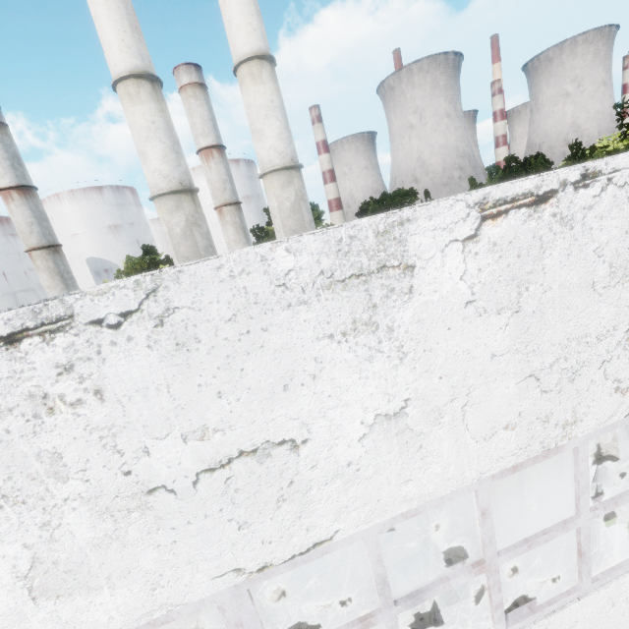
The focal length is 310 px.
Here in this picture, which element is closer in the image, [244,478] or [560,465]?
[244,478]

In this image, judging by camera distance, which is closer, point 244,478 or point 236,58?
point 244,478

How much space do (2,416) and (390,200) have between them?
102ft

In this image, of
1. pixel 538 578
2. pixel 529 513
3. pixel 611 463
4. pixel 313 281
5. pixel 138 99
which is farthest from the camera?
pixel 138 99

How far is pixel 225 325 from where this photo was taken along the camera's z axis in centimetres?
236

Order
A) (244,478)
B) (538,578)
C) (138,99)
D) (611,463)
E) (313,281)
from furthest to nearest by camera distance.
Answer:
1. (138,99)
2. (611,463)
3. (538,578)
4. (244,478)
5. (313,281)

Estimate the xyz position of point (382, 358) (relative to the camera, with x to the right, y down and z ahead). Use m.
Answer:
(0.59, 0.38, 2.72)

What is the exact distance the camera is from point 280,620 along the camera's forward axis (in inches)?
274

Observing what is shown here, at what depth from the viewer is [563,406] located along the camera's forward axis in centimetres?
332

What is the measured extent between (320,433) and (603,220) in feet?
10.8

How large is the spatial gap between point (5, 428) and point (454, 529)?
934cm

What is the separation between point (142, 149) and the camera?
1825 cm

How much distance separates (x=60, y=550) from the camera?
2420 mm

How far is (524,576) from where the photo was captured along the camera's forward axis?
666 cm

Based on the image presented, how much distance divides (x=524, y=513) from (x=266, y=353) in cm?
914

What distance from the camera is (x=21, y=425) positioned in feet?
7.16

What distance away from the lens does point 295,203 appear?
20438 millimetres

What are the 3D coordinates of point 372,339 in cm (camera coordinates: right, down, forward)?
(49, 21, 266)

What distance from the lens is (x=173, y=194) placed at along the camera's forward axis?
61.6ft

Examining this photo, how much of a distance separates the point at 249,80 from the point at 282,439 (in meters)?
22.4

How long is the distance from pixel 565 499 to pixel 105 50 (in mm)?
27758

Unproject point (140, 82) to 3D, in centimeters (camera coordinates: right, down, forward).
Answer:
(-969, -1291, 1747)

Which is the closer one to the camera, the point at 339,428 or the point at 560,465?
the point at 339,428
